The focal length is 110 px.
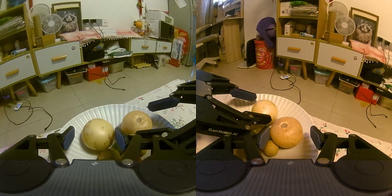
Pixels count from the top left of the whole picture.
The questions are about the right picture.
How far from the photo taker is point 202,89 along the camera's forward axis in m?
0.116

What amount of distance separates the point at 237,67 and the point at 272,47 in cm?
55.3

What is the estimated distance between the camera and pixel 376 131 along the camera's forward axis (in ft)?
1.998

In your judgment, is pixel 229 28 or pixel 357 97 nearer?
pixel 357 97

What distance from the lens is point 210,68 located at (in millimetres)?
1321

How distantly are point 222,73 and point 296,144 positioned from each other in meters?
1.398

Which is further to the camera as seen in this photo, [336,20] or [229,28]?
[229,28]

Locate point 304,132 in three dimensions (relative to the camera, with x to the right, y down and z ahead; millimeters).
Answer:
(18, 59, 185)

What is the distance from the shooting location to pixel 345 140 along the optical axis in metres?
0.085

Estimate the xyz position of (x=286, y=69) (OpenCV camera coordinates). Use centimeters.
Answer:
(-7.6, -28.6, 112.0)

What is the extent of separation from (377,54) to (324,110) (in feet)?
2.062

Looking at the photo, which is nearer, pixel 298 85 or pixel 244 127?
pixel 244 127

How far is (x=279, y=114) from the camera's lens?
22.5 centimetres

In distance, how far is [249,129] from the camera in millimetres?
121

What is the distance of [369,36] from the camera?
75.1cm

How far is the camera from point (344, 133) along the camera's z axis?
8.69 inches

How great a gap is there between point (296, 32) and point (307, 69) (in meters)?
0.379
